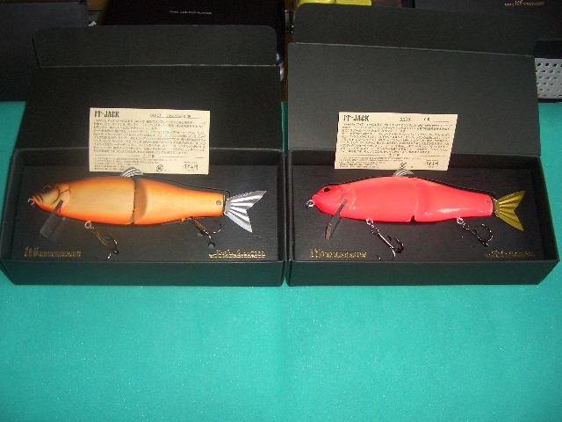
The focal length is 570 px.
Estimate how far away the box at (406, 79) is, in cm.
50.9
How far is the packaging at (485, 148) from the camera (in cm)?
50.9
